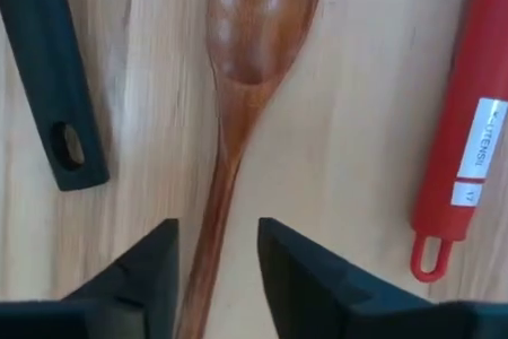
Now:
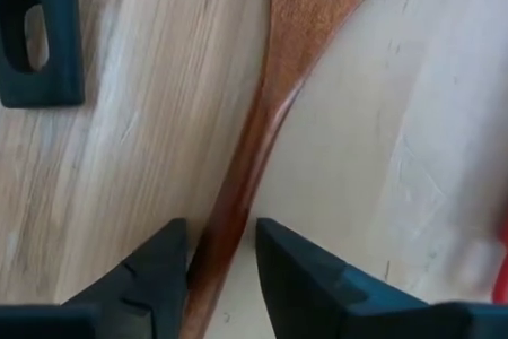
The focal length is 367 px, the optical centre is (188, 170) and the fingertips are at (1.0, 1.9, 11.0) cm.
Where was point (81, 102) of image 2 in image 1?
[107, 182]
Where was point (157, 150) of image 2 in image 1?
[162, 202]
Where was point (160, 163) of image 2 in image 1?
[166, 208]
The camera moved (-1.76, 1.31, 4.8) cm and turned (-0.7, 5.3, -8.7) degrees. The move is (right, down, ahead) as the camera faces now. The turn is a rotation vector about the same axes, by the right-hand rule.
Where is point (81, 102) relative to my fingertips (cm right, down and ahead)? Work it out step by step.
In image 1: (107, 182)
Lens distortion: small
Without the rotation = (107, 182) rotated by (0.7, -5.3, 8.7) degrees = (70, 162)
Disparity in y = 162 - 102 = 60 px
Pixels from centre = 162 - 170 = -8 px
Depth = (focal length · move down - pixels from centre · move ahead) / disparity = (367 · 1.31 - (-8) · 4.8) / 60 = (480.77 - (-38.4)) / 60 = 519.17 / 60 = 8.7 cm
Right of the camera = (x - centre x) · depth / focal length = (81 - 188) · 8.7 / 367 = -2.5 cm
Down from the camera = (y - centre y) · depth / focal length = (102 - 170) · 8.7 / 367 = -1.6 cm
Offset = (right, down, depth) - fingertips = (-2.5, -1.6, 8.7) - (1.0, 1.9, 11.0) = (-3.5, -3.5, -2.3) cm
Would closing now pinch that exact spot? no
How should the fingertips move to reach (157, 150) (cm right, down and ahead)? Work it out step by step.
In image 1: (162, 202)
Lens distortion: small
Without the rotation = (162, 202) rotated by (0.7, -5.3, 8.7) degrees = (123, 191)
Disparity in y = 191 - 150 = 41 px
Pixels from centre = 191 - 170 = 21 px
Depth = (focal length · move down - pixels from centre · move ahead) / disparity = (367 · 1.31 - 21 · 4.8) / 41 = (480.77 - 100.8) / 41 = 379.97 / 41 = 9.3 cm
Right of the camera = (x - centre x) · depth / focal length = (157 - 188) · 9.3 / 367 = -0.8 cm
Down from the camera = (y - centre y) · depth / focal length = (150 - 170) · 9.3 / 367 = -0.5 cm
Offset = (right, down, depth) - fingertips = (-0.8, -0.5, 9.3) - (1.0, 1.9, 11.0) = (-1.8, -2.4, -1.7) cm
Would closing now pinch that exact spot? no
